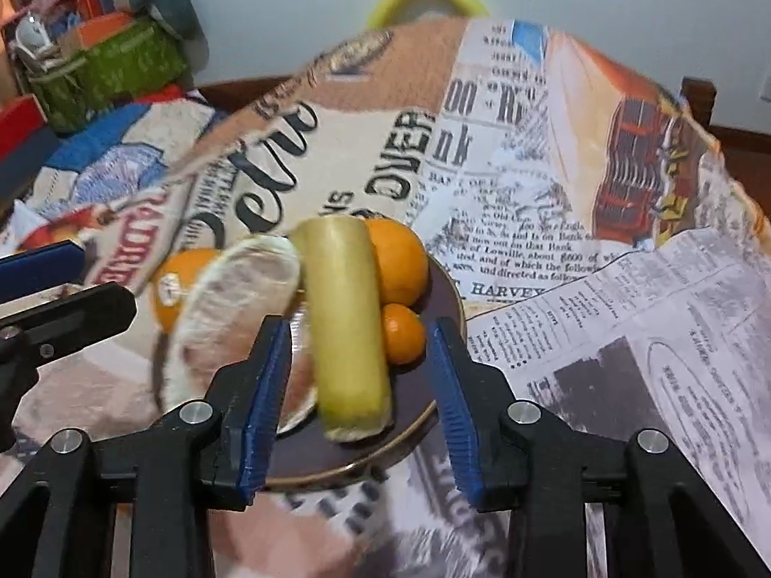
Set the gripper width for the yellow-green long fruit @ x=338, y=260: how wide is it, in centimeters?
About 3.5 centimeters, judging by the image.
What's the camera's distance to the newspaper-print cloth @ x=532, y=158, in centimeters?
Roughly 39.3 centimeters from the viewpoint.
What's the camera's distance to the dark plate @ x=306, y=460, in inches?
Depth: 7.7 inches.
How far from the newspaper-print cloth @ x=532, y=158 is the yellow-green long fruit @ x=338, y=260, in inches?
Straight line: 10.3 inches.
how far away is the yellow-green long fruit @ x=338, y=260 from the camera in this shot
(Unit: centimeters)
Its depth is about 21.8 centimeters.
